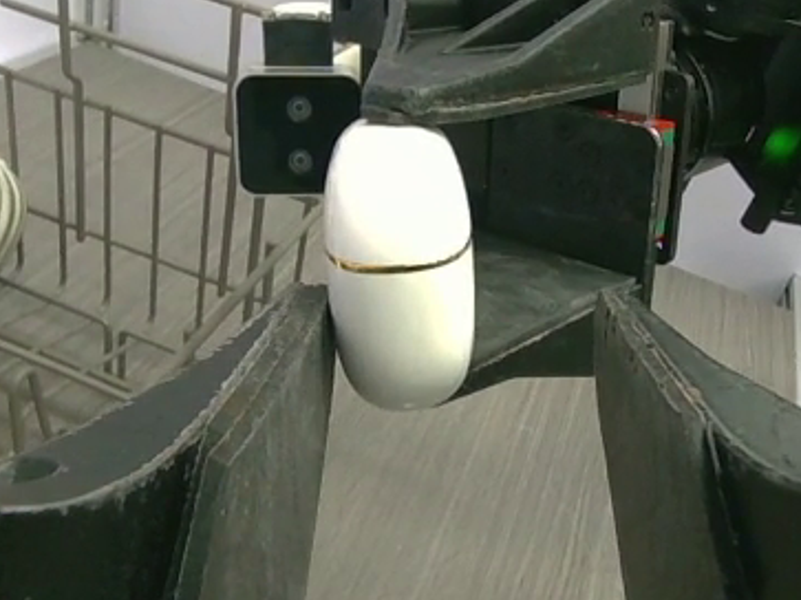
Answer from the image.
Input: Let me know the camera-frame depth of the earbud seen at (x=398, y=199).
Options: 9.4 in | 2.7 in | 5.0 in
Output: 5.0 in
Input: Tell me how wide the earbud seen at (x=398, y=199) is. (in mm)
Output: 21 mm
